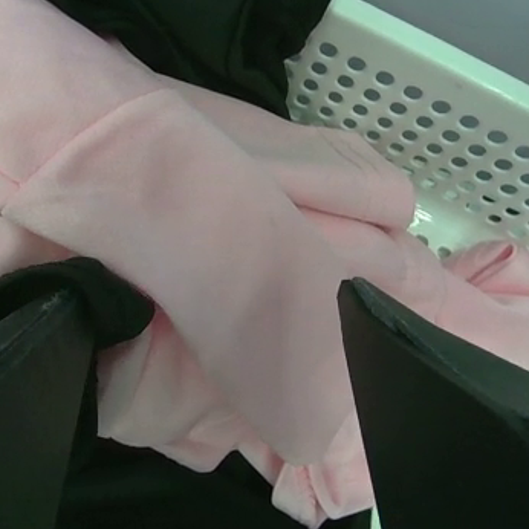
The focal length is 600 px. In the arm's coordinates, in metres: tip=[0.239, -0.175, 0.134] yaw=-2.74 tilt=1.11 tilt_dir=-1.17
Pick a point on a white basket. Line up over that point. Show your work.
White basket: pixel (505, 164)
Where the gripper would land: (213, 301)
Gap right in the picture: about 0.111 m
Gap up in the picture: about 0.057 m
Picture right, in the arm's axes = (cos(yaw), sin(yaw)) = (cos(-2.74), sin(-2.74)) = (-0.920, -0.391)
Picture up, in the arm's axes = (-sin(yaw), cos(yaw)) = (0.391, -0.920)
Move = gap right * picture right + gap up * picture up = 0.111 * (-0.920, -0.391) + 0.057 * (0.391, -0.920) = (-0.080, -0.096) m
Goal = tip + move = (0.239, -0.175) + (-0.080, -0.096) = (0.159, -0.271) m
Distance to move = sqrt((-0.080)^2 + (-0.096)^2) = 0.125 m
Already lined up (within 0.02 m)? 0.125 >= 0.02, so no
